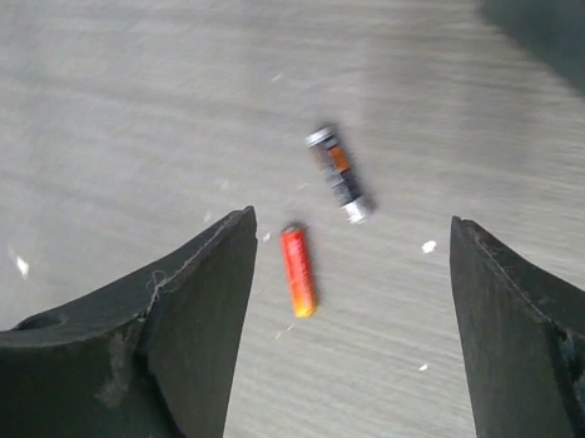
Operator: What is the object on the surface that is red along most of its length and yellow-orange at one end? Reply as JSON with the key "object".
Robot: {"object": "a small red stick-like piece with a yellow-orange end"}
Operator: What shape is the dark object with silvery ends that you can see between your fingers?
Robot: It is a short, straight cylinder.
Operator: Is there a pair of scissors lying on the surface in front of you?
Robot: No, there isn't.
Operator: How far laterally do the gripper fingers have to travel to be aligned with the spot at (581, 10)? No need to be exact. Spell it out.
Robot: right seventy-five millimetres
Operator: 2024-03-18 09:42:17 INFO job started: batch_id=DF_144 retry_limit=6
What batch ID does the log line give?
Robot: The batch ID in the log line is DF_144.
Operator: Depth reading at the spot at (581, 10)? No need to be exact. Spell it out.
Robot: one hundred seventy-six millimetres
